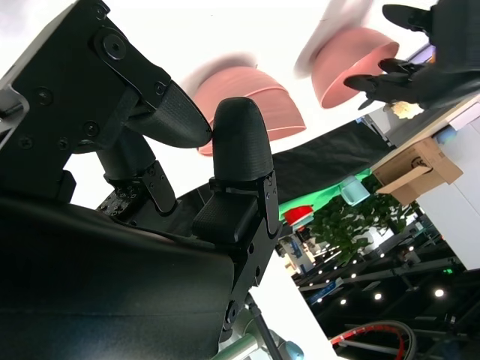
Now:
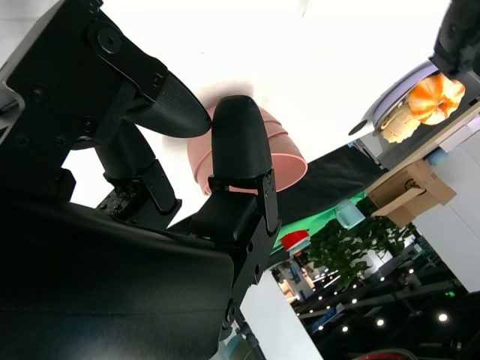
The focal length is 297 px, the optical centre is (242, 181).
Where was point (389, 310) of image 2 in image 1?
[387, 285]
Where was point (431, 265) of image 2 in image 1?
[431, 243]
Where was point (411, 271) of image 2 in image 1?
[411, 248]
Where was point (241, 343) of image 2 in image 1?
[243, 312]
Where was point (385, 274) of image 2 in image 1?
[385, 250]
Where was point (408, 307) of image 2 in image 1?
[406, 283]
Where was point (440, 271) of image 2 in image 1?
[440, 248]
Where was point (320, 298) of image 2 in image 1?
[320, 272]
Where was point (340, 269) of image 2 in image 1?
[341, 245]
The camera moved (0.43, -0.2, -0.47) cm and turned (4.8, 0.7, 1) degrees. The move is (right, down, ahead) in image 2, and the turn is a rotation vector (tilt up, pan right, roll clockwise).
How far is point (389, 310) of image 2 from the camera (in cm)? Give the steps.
Same point in image 1: (387, 285)
Lens distortion: small
With the camera's turn undone = (387, 285) rotated by (-4.8, -0.7, -1) degrees = (389, 310)
Parallax in x = 389 - 389 = 0 px, too small to triangulate
Depth ≈ 465.0 cm
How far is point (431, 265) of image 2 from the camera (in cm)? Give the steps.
Same point in image 1: (431, 243)
Lens distortion: small
With the camera's turn undone = (431, 243) rotated by (-4.8, -0.7, -1) degrees = (431, 266)
Parallax in y = 266 - 265 = 1 px, too small to triangulate
Depth ≈ 449.3 cm
